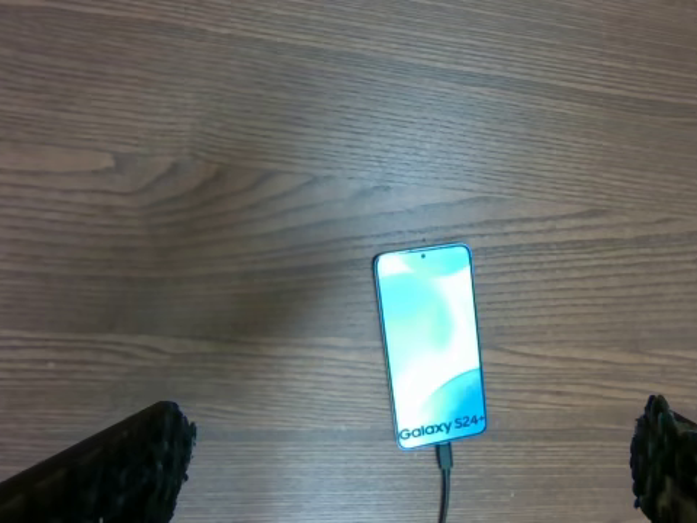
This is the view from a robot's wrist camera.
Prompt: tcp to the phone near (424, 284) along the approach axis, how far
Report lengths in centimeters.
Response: 24.7

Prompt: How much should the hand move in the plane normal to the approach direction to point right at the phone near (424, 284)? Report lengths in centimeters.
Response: right by 0.6 and down by 10.2

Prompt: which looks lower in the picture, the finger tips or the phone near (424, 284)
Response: the finger tips

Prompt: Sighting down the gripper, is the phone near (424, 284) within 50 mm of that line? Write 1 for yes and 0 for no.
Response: 0

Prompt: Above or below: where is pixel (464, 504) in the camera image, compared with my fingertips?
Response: below

